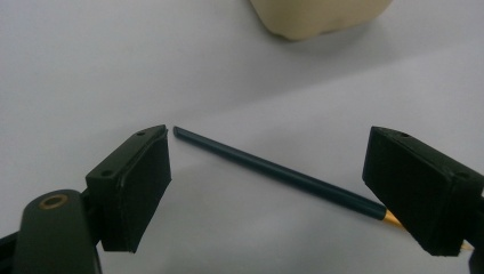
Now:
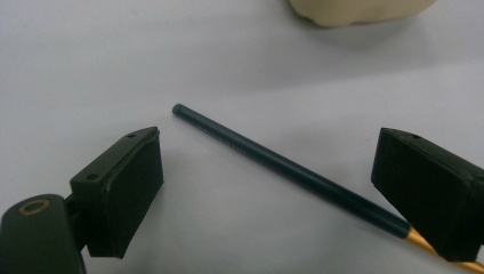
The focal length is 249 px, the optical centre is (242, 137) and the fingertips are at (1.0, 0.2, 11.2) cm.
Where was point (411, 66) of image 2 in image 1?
[375, 65]
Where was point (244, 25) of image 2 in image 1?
[226, 47]
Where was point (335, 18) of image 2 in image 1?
[303, 32]
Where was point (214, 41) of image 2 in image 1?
[200, 65]
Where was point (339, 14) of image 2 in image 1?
[306, 27]
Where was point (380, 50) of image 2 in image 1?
[347, 54]
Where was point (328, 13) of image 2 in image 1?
[296, 28]
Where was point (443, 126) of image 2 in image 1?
[409, 115]
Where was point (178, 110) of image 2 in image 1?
[176, 132]
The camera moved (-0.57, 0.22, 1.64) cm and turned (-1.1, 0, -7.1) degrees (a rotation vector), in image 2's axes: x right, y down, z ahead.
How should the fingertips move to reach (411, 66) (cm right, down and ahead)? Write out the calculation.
In image 1: (375, 65)
Lens distortion: small
With the camera's turn undone = (375, 65) rotated by (1.1, 0, 7.1) degrees = (384, 77)
Parallax in x = 384 - 411 = -27 px
Pixels from centre = 384 - 242 = 142 px
Depth = (focal length × move right - pixels from centre × move ahead) / parallax = (249 × (-0.57) - 142 × 1.64) / (-27) = (-141.93 - 232.88) / (-27) = -374.81 / (-27) = 13.9 cm
Right of the camera ≈ 9.6 cm
Down from the camera ≈ -4.0 cm
From the fingertips = (right, down, depth) - fingertips = (9.6, -4.0, 13.9) - (1.0, 0.2, 11.2) = (8.6, -4.2, 2.7) cm
Between the fingers? no
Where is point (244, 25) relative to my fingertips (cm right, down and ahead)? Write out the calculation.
In image 1: (226, 47)
Lens distortion: small
With the camera's turn undone = (226, 47) rotated by (1.1, 0, 7.1) degrees = (238, 40)
Parallax in y = 40 - 25 = 15 px
Pixels from centre = 40 - 137 = -97 px
Depth = (focal length × move down - pixels from centre × move ahead) / parallax = (249 × 0.22 - (-97) × 1.64) / 15 = (54.78 - (-159.08)) / 15 = 213.86 / 15 = 14.3 cm
Right of the camera = (x - centre x) × depth / focal length = (244 - 242) × 14.3 / 249 = 0.1 cm
Down from the camera = (y - centre y) × depth / focal length = (25 - 137) × 14.3 / 249 = -6.4 cm
From the fingertips = (right, down, depth) - fingertips = (0.1, -6.4, 14.3) - (1.0, 0.2, 11.2) = (-0.9, -6.6, 3.1) cm
Between the fingers? no
